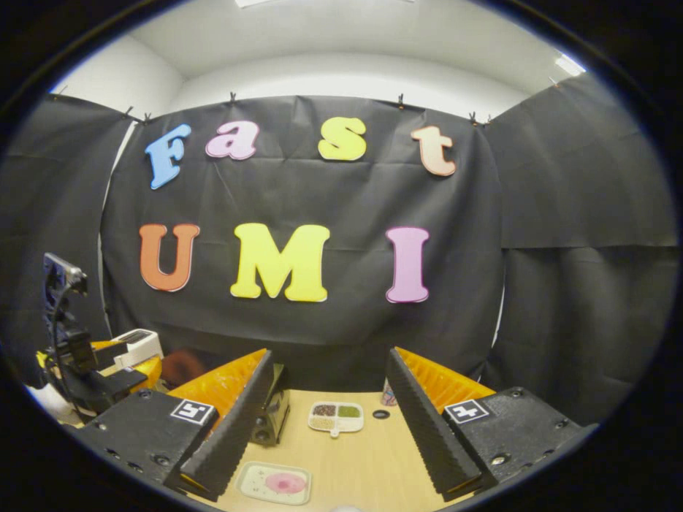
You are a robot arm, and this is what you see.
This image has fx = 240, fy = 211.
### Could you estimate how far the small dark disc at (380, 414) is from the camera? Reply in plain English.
0.544 m from the camera.

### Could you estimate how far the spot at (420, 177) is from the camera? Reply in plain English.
0.843 m from the camera.

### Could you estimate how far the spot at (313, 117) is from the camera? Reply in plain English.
0.848 m from the camera.

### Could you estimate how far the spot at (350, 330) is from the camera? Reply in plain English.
0.767 m from the camera.

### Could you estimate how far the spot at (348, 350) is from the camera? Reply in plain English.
0.760 m from the camera.

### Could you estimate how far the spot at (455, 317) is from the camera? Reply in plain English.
0.782 m from the camera.

